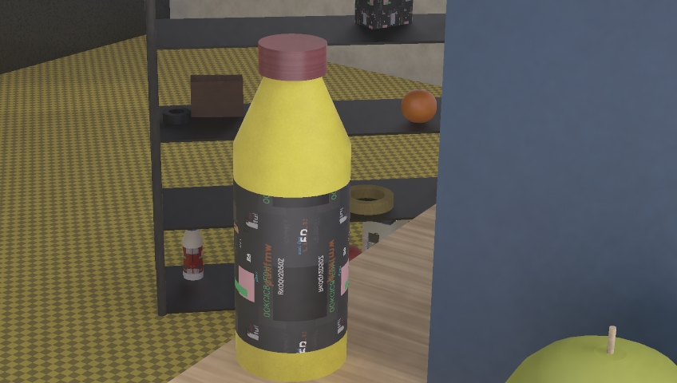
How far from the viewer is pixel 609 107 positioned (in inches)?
19.06

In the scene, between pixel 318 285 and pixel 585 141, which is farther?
pixel 318 285

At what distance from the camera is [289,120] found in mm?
529

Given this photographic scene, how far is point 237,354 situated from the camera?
1.912 feet

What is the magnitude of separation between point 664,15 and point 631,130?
1.86 inches

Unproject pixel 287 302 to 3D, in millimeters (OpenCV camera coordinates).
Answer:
(-23, 49, 552)

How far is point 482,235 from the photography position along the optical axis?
529 millimetres

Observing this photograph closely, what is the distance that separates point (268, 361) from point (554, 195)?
0.154m

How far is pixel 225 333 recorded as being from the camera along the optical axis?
249.7 centimetres

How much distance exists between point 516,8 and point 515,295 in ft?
0.409

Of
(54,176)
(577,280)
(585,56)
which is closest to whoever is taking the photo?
(585,56)

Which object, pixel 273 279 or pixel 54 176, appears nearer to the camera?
pixel 273 279

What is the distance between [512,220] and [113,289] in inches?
88.06

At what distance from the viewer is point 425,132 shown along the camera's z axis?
2.514m

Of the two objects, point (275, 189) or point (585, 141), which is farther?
point (275, 189)

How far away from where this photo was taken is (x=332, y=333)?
56.8cm

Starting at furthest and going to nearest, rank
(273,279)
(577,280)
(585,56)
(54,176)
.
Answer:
(54,176)
(273,279)
(577,280)
(585,56)

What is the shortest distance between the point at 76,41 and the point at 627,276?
408.8 centimetres

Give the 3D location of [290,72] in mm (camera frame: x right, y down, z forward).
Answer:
(-20, -51, 525)

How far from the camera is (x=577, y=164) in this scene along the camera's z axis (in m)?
0.498

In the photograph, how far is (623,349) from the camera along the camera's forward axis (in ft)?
1.469

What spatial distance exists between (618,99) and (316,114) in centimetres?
12.9

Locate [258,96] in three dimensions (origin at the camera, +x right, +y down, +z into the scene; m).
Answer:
(-0.035, -0.042, 0.538)
